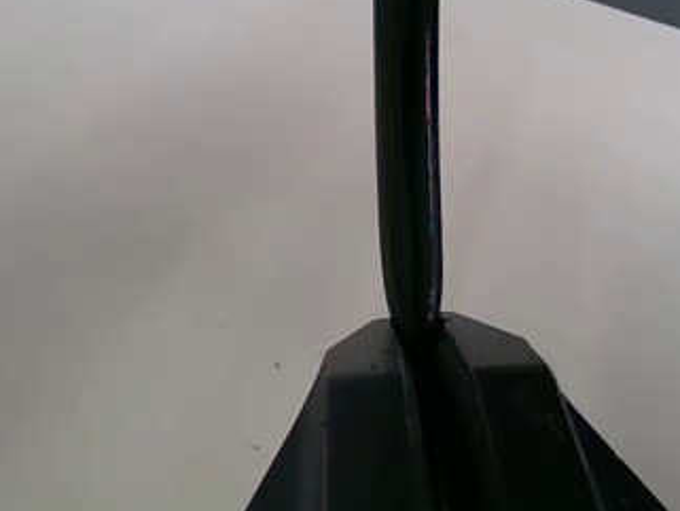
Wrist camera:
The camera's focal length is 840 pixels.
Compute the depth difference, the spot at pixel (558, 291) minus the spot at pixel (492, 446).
Close to 9.8 inches.

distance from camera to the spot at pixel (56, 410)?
It's roughly 9.3 inches from the lens.

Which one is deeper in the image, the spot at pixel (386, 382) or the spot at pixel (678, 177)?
Looks like the spot at pixel (678, 177).

